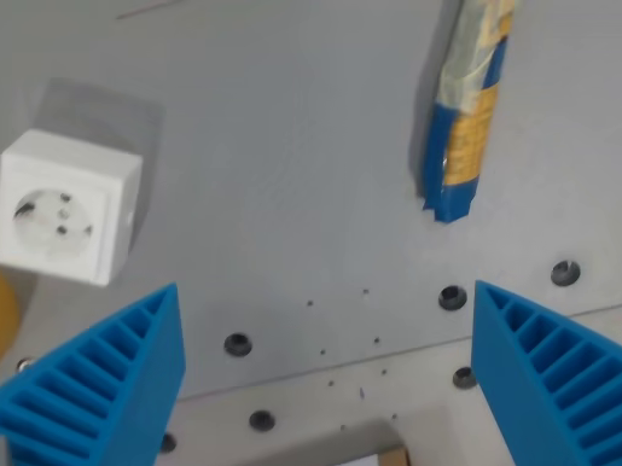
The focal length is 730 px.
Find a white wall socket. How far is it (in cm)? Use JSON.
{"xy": [68, 196], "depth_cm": 39.3}
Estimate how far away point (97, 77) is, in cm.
40.1
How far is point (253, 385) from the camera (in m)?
0.489
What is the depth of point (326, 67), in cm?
40.1
